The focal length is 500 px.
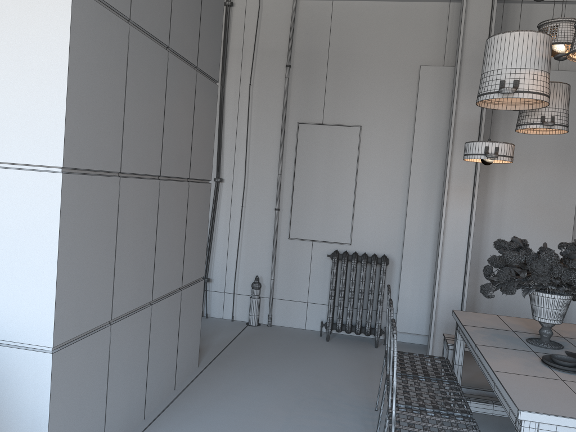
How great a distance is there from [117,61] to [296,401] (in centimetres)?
269

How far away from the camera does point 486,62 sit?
3013mm

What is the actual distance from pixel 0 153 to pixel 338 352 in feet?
12.1

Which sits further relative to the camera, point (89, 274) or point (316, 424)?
point (316, 424)

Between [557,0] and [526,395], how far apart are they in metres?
4.49

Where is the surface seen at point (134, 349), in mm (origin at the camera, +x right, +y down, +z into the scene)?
(-946, 821, 3079)

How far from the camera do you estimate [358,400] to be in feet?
12.8

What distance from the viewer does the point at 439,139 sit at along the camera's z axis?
524 centimetres

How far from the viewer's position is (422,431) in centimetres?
246

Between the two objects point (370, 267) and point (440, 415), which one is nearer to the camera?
point (440, 415)

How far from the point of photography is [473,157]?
336cm

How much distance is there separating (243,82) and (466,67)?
7.98 feet

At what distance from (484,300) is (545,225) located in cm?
98

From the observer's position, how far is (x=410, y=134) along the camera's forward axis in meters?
5.46

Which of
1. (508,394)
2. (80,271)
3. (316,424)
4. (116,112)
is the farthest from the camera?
(316,424)

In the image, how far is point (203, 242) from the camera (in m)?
4.17

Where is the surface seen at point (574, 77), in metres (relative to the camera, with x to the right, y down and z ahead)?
(2.86, -1.39, 4.99)

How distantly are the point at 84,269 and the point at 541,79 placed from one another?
2.71m

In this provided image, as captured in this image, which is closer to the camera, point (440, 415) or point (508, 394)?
point (508, 394)

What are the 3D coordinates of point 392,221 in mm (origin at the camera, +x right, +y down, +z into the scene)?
(1162, 65, 5527)

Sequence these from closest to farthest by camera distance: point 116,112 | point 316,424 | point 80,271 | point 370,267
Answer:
point 80,271 → point 116,112 → point 316,424 → point 370,267

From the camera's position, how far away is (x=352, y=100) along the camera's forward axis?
18.2 feet

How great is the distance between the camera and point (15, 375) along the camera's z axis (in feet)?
7.57
